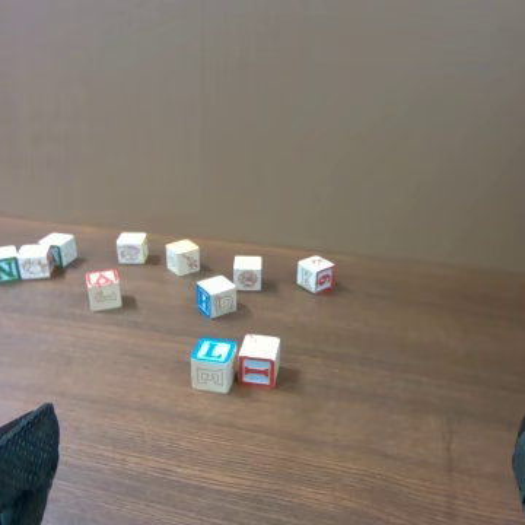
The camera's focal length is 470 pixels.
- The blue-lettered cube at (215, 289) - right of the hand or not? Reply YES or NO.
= NO
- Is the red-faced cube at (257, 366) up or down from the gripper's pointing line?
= down
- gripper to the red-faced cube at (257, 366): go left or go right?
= left
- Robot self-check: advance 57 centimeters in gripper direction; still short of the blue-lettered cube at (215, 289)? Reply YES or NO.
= NO
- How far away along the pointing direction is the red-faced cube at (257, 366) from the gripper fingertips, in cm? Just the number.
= 23.8
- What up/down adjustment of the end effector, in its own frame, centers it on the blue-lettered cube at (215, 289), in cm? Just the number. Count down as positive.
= 14.9
